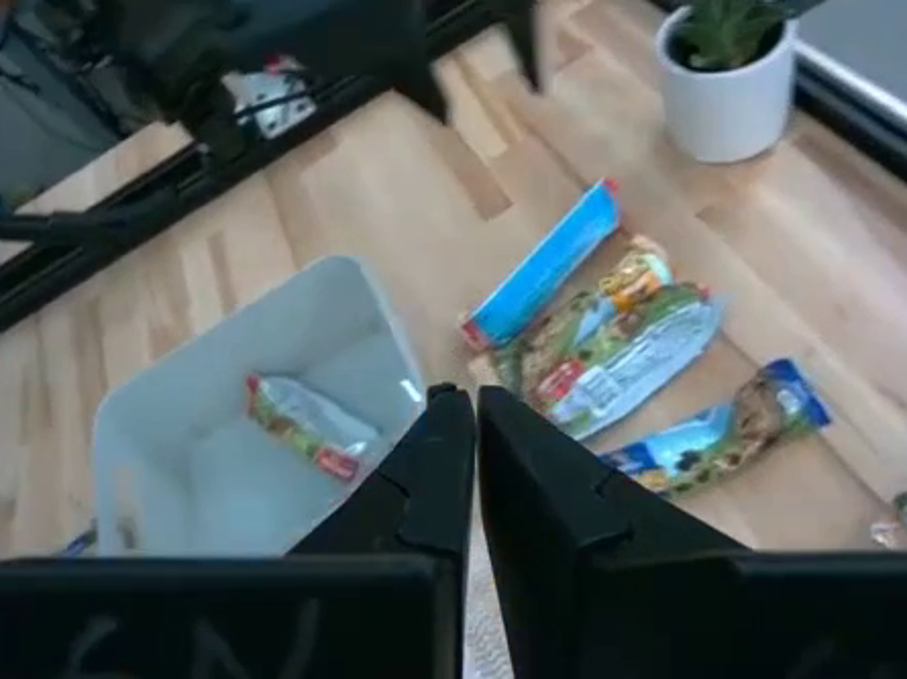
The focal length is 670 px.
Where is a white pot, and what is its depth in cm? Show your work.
Position in the image: (726, 107)
Endpoints: (663, 81), (791, 95)
Apparent size = √((791 - 663)² + (95 - 81)²) = 129 px
True size ≈ 7.5 cm
Depth = focal length · true size / apparent size = 670 · 7.5 / 129 = 39.0 cm
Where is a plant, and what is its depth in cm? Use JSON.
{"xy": [726, 35], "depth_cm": 37.6}
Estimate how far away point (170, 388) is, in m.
0.424
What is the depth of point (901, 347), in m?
0.326
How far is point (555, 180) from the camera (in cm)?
47.1
